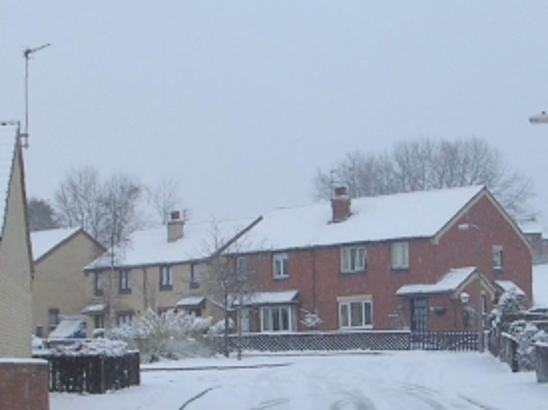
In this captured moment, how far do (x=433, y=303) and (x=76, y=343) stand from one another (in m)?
29.9

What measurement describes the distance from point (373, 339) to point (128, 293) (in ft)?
81.3

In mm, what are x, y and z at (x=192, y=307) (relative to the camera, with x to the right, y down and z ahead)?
(-5274, 6701, 74848)

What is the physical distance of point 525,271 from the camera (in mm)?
68466

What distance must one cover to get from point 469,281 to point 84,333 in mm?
30039

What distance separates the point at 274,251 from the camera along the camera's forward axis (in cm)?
6916

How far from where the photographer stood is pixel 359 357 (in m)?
52.3

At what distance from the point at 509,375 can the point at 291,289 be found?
3313 centimetres

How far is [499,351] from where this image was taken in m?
44.4

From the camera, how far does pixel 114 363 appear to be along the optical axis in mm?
32029

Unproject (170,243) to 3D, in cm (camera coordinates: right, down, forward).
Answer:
(-721, 277, 8141)

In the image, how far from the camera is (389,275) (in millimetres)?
63749

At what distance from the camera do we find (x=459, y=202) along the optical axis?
64912 millimetres

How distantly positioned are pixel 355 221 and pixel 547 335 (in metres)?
32.5

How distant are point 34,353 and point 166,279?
43.9 metres

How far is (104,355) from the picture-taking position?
31393 mm

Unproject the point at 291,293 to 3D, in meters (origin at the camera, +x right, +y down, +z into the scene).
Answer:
(1.06, 5.27, 67.73)

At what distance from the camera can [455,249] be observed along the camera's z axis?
210 ft
